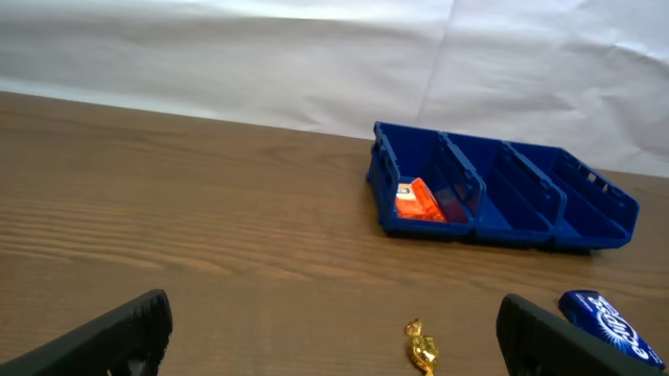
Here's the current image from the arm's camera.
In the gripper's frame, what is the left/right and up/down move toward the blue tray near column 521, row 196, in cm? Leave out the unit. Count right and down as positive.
[+22.9, +12.9]

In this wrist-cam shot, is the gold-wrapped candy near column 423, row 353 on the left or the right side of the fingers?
right

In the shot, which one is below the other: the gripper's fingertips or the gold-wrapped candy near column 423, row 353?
The gold-wrapped candy near column 423, row 353.

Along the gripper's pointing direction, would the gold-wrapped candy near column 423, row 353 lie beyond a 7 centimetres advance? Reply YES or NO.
YES.

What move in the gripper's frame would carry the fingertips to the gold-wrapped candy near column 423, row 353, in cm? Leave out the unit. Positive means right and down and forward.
[+6.9, +16.0, +11.3]

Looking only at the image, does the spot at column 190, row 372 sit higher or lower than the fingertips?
Lower.

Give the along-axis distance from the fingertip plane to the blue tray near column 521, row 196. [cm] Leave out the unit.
32.9

